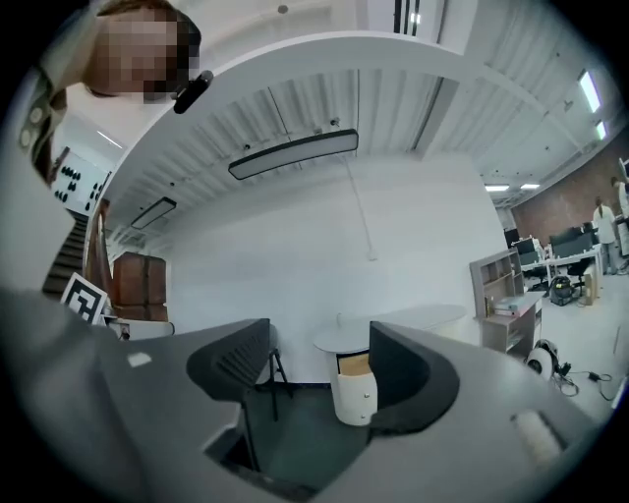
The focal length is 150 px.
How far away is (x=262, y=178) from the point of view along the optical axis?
1792 millimetres

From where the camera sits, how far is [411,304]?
3.997ft

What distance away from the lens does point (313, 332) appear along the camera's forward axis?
4.325ft

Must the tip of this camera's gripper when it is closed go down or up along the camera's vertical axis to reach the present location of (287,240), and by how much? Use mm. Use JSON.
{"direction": "up", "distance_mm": 142}

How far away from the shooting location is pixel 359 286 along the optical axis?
4.399ft

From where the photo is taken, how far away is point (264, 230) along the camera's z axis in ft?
5.36

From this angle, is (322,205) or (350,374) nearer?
(350,374)

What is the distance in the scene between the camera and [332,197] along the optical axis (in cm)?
157.7

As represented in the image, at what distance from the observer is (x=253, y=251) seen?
160.4cm

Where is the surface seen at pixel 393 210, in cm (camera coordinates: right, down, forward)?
(81.0, -39.9, 143.4)

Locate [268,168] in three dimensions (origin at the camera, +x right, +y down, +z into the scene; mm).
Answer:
(-435, -725, 1210)

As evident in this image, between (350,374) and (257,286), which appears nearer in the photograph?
(350,374)

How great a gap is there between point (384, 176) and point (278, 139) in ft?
4.04

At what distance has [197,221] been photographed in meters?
1.89

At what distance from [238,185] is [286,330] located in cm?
192.6

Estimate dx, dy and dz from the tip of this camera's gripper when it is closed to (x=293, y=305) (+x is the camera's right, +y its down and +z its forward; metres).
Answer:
(-0.226, 0.510, 1.299)

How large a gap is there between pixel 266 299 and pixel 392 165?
2117 millimetres

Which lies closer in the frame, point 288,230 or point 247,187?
point 288,230

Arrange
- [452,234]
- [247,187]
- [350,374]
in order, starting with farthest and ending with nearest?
1. [247,187]
2. [452,234]
3. [350,374]

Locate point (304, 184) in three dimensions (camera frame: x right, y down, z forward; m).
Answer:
(-0.151, -0.769, 1.680)

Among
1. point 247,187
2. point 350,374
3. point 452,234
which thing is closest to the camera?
point 350,374

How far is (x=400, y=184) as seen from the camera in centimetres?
148.2

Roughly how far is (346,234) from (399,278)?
67.5 cm

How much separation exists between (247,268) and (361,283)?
4.039 ft

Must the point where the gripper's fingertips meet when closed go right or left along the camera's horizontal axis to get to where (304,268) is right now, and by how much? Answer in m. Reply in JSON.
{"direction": "left", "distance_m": 0.119}

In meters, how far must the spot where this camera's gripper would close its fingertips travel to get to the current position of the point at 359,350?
0.82

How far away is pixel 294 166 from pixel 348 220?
97.3 centimetres
